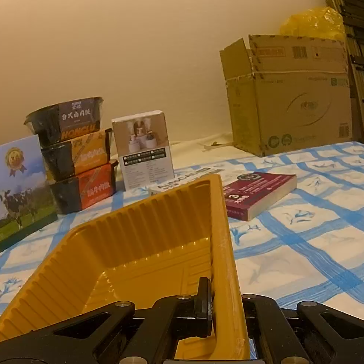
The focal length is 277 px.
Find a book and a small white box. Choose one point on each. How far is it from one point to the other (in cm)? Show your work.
Book: pixel (262, 193), depth ≈ 47.8 cm
Small white box: pixel (144, 150), depth ≈ 66.2 cm
Difference in the image plane ≈ 28.7 cm
Depth difference = 66.2 − 47.8 = 18.4 cm
Total distance = √(difference in the image plane² + depth difference²) = √(28.7² + 18.4²) = 34.1 cm
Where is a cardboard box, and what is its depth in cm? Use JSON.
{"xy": [292, 95], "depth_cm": 80.8}
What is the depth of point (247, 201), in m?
0.452
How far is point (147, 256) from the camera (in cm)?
31.6
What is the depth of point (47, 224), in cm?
54.0
